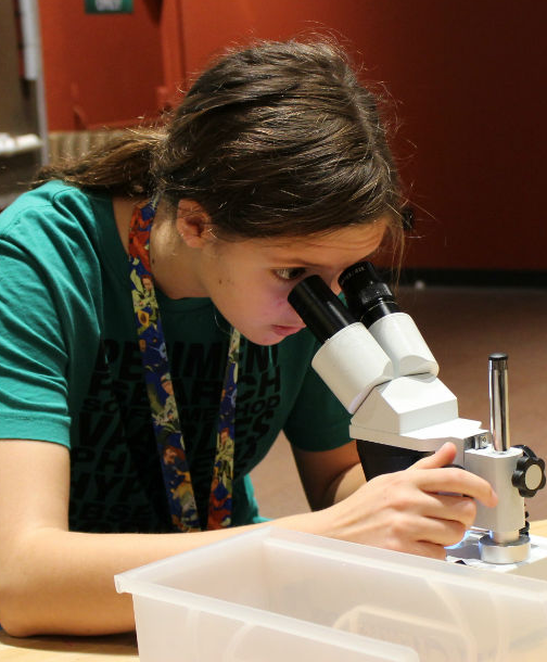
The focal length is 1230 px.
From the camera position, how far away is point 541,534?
1411mm

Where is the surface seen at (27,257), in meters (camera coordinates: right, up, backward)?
(-0.27, 0.08, -1.37)

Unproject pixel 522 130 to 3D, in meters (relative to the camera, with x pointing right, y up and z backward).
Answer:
(1.35, 1.09, -6.66)

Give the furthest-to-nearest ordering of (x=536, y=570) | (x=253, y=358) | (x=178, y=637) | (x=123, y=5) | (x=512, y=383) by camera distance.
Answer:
(x=123, y=5) → (x=512, y=383) → (x=253, y=358) → (x=536, y=570) → (x=178, y=637)

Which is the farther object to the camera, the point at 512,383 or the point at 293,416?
the point at 512,383

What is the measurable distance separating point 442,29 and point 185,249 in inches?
220

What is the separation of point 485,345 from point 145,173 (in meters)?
4.24

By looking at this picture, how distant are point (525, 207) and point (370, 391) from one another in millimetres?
5789

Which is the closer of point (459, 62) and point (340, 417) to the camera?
point (340, 417)

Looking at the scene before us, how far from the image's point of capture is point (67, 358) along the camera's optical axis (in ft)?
4.53

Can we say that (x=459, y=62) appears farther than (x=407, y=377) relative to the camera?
Yes

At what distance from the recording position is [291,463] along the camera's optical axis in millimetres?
4241

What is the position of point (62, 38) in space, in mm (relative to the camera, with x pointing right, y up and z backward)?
(-976, 1352, -5722)

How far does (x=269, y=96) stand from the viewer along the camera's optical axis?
1257 millimetres

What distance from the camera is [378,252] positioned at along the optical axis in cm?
134

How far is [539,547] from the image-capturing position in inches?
45.0

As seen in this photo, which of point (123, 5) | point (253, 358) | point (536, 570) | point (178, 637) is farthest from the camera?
point (123, 5)

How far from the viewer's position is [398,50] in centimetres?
679

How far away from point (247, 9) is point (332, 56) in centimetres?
524

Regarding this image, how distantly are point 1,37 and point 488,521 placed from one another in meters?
2.59

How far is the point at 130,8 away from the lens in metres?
6.22

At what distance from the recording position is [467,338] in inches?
226

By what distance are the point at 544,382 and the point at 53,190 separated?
12.3ft
